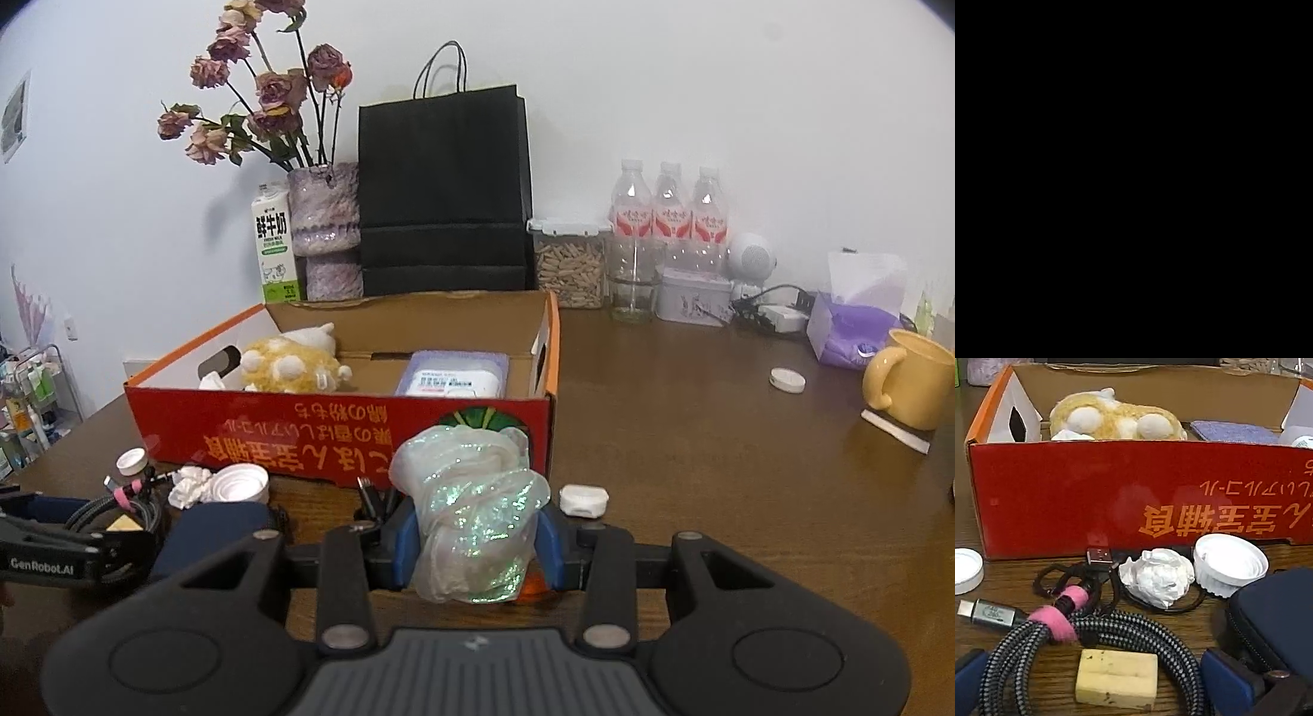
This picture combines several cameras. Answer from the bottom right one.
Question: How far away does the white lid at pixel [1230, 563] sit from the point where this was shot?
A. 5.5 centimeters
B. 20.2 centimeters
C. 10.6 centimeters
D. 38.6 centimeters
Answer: B

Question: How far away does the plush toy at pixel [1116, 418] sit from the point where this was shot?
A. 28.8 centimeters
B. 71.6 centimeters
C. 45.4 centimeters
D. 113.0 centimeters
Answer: A

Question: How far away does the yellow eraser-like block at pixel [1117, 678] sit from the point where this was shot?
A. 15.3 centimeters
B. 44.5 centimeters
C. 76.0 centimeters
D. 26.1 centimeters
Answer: A

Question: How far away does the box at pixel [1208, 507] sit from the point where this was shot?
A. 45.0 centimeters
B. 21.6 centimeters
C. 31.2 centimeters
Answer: B

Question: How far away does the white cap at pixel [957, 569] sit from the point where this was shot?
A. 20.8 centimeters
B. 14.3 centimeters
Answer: A

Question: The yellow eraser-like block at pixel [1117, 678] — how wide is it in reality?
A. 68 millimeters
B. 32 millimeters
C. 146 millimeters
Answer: B

